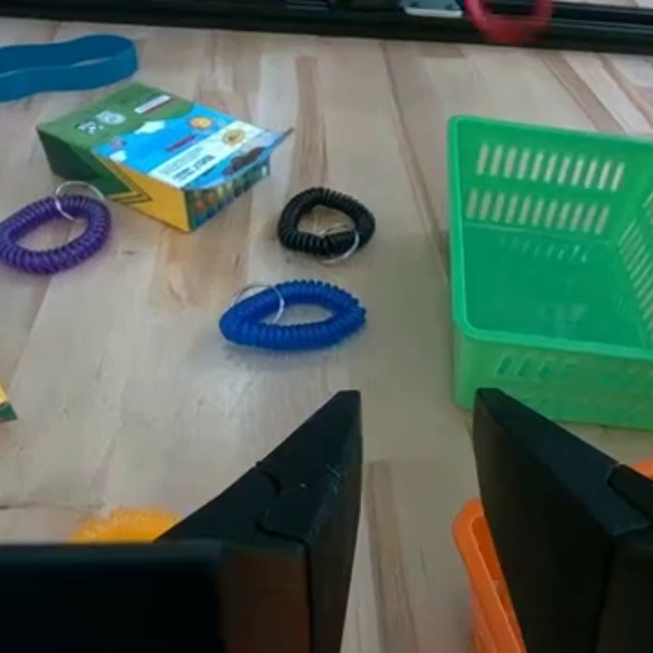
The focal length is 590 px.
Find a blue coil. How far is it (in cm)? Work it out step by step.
Pixel: (245, 329)
Edges: (219, 323), (364, 309)
Apparent size = √((364 - 219)² + (323 - 309)²) = 146 px
Physical size ≈ 6.1 cm
Distance from the camera = focal length × physical size / apparent size = 590 × 6.1 / 146 = 24.7 cm
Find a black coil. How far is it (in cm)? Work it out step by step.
Pixel: (331, 245)
Edges: (281, 211), (370, 236)
Apparent size = √((370 - 281)² + (236 - 211)²) = 92 px
Physical size ≈ 4.8 cm
Distance from the camera = focal length × physical size / apparent size = 590 × 4.8 / 92 = 30.8 cm
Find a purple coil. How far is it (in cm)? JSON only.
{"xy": [44, 262], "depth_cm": 26.4}
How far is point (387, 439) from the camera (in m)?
0.224
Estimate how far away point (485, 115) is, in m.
0.424
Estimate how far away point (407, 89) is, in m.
0.441
